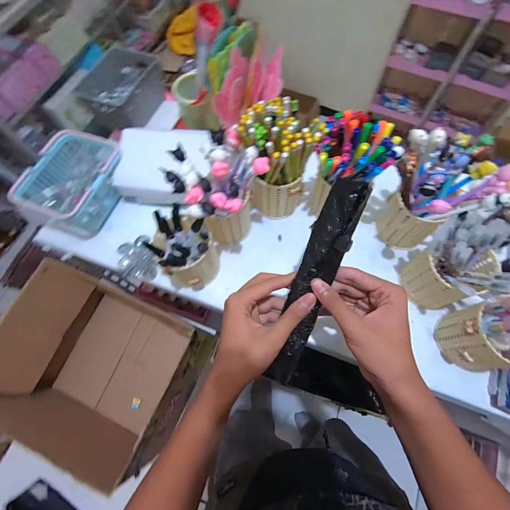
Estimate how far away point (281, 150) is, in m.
0.391
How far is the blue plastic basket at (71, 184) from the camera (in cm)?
50.2
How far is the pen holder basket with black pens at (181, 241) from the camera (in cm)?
42.1
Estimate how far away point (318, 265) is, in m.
0.288
